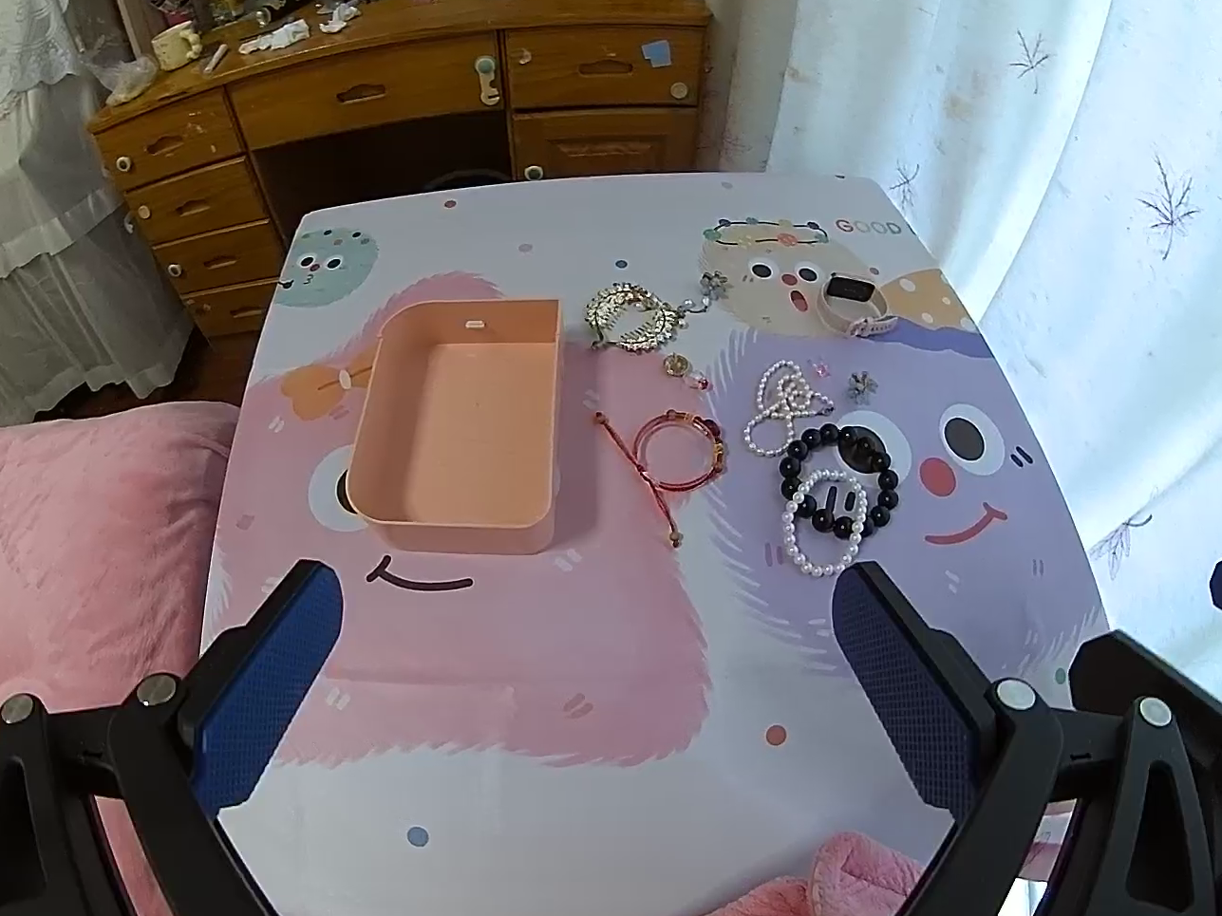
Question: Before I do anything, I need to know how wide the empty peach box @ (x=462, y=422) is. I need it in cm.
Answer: 13.6 cm

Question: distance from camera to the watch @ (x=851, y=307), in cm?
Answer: 47.8 cm

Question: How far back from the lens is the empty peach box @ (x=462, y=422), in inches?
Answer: 16.2 in

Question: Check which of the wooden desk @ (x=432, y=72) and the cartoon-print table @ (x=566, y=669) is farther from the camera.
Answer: the wooden desk

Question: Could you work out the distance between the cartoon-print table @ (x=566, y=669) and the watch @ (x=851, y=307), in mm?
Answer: 382 mm

